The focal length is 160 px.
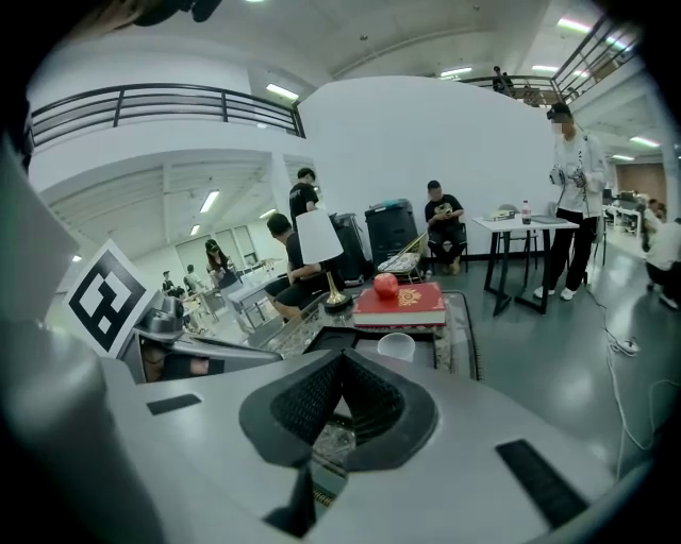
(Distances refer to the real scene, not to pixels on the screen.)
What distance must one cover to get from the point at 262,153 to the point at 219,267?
70.10 inches

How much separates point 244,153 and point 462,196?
310.9 centimetres

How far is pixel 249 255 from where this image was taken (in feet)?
15.302

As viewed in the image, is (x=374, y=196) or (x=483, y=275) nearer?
(x=483, y=275)

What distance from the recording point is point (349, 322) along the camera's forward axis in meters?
0.538

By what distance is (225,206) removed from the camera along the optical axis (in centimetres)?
376.5

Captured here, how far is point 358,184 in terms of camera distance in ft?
8.169

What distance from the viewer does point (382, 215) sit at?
1807 mm

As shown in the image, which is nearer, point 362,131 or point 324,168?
point 362,131

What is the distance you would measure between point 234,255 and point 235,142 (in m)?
3.681

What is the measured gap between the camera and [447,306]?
449 millimetres

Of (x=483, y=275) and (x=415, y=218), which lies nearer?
(x=483, y=275)

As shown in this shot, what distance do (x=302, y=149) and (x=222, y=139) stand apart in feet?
4.832

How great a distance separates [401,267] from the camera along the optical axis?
133.2cm

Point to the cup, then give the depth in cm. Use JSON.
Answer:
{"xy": [396, 346], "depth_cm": 29.2}

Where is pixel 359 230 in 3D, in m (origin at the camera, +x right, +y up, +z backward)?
(0.276, 0.647, -2.427)

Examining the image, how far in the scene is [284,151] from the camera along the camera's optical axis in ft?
7.217

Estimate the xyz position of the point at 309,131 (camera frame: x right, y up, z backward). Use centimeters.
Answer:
(-62.2, 273.3, -250.3)
